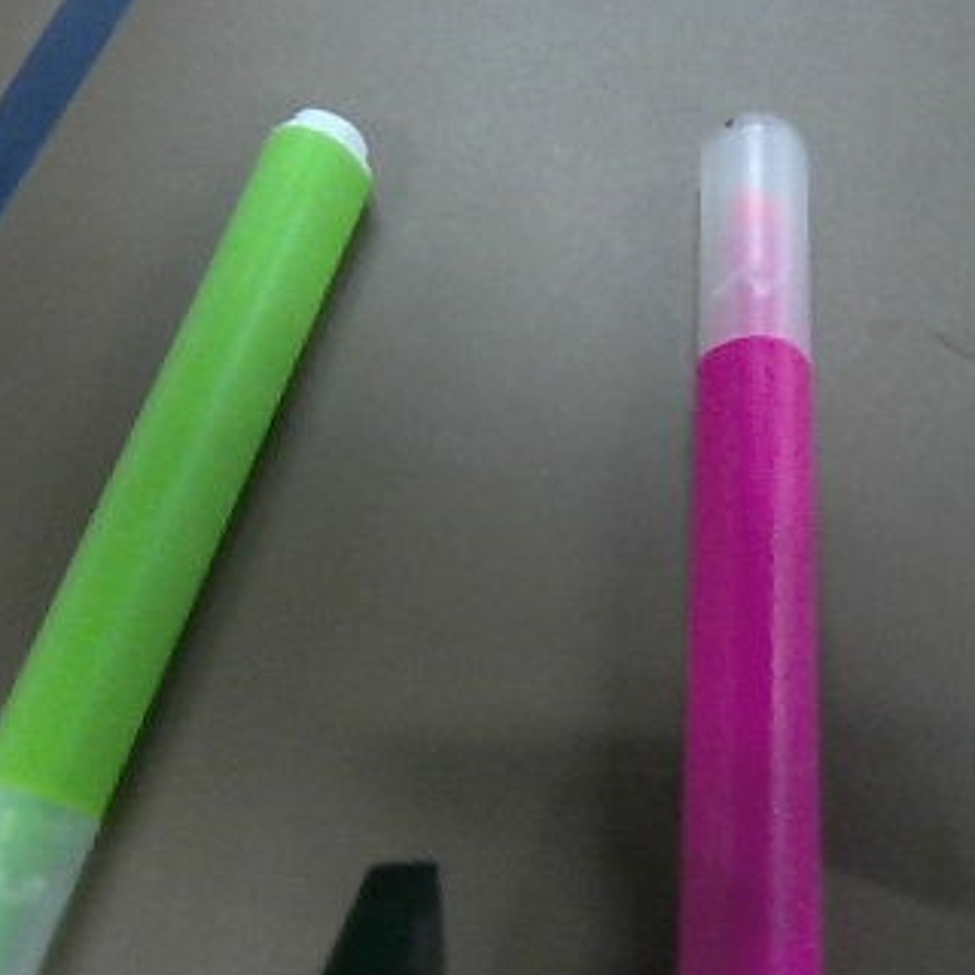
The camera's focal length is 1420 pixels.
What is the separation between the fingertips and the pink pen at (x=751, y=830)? My estimate: 1.1 cm.
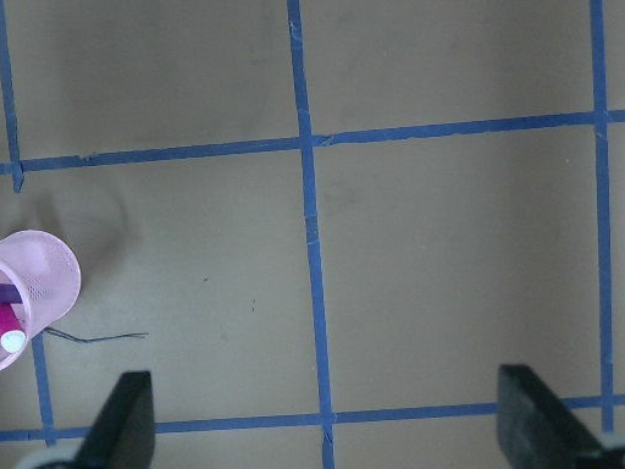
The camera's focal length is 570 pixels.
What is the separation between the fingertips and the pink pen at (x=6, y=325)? My estimate: 31.2 cm.
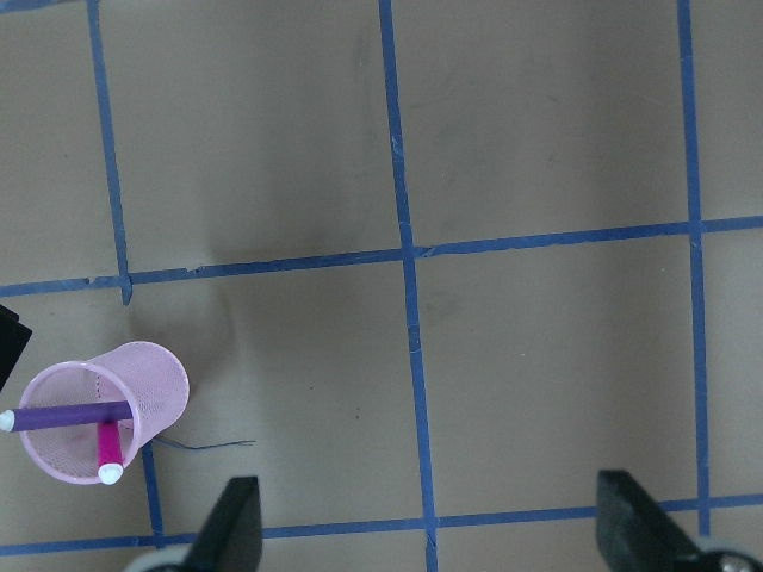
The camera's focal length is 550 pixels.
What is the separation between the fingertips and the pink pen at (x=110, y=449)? My estimate: 30.8 cm.
